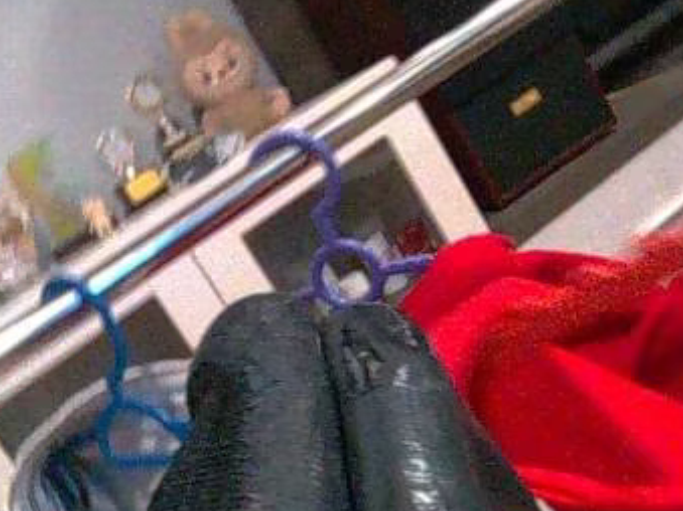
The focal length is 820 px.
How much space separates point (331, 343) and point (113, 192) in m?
1.219

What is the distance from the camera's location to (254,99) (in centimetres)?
127.9

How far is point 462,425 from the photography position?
0.069 meters

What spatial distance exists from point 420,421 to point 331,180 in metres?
0.379

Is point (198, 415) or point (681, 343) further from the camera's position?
point (681, 343)

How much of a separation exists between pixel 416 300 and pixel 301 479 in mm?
366

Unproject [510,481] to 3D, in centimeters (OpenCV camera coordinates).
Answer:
(1.4, 1.8, 6.8)

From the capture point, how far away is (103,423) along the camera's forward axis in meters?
0.440

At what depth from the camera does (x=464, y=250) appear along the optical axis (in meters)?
0.424

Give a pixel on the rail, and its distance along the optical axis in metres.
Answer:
[204,218], 0.429 metres

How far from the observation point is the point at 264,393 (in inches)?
2.70

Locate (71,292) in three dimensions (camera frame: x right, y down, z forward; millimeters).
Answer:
(-134, 19, 395)

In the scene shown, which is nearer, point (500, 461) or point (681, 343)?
point (500, 461)

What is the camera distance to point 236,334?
0.078m

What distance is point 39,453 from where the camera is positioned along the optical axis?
43.0 centimetres

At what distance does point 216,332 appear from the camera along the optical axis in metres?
0.081

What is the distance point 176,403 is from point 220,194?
11.6cm
